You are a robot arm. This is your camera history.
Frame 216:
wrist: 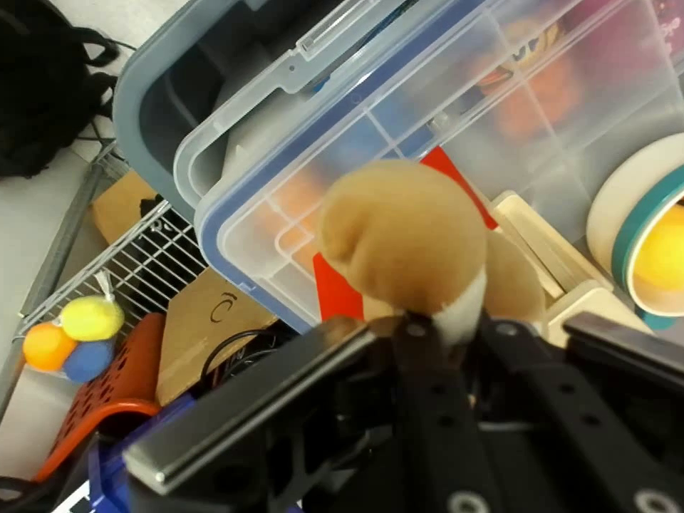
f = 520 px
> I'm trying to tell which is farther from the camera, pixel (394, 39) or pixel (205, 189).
pixel (205, 189)
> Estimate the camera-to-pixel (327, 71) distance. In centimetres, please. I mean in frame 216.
36.6cm
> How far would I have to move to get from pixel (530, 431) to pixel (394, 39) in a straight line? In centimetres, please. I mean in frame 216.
26.4cm
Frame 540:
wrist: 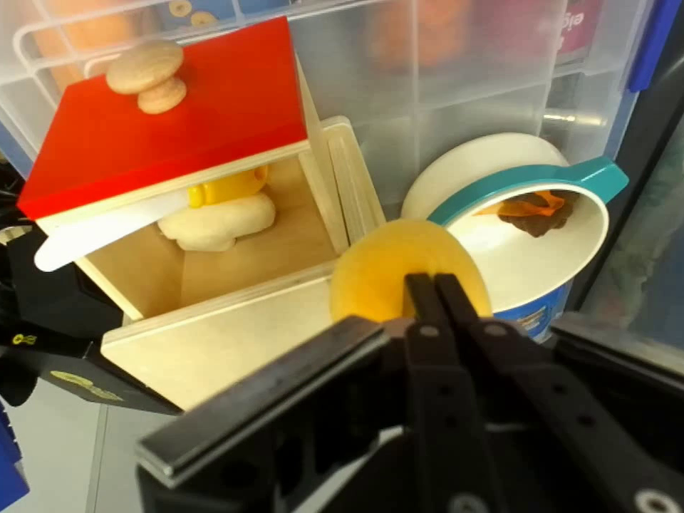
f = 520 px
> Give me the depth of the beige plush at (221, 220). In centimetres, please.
29.0cm
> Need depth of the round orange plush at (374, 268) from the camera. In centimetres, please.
17.7cm
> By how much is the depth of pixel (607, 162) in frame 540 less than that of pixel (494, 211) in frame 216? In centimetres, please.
5.2cm
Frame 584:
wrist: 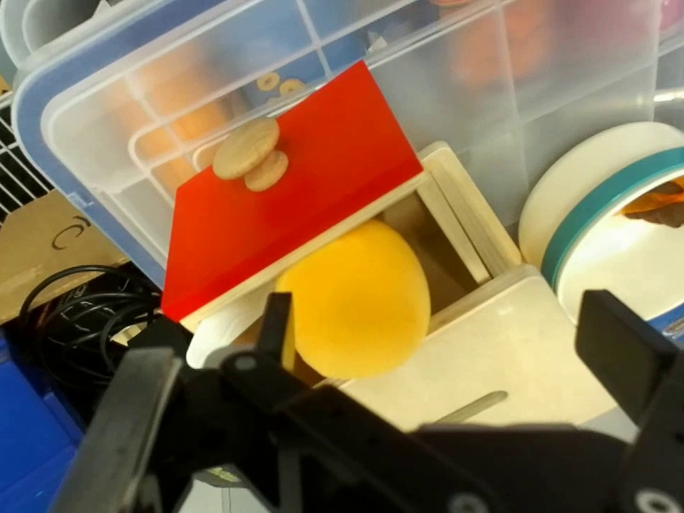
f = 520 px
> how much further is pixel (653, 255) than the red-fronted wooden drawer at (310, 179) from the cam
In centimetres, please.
14.6cm
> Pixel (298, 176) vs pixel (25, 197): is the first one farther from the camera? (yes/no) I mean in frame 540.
yes
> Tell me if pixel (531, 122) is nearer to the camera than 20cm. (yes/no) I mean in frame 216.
no
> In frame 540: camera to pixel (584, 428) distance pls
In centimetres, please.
8.8cm
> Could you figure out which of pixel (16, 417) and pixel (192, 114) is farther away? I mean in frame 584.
pixel (16, 417)
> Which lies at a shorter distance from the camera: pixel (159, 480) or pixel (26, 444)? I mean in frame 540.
pixel (159, 480)
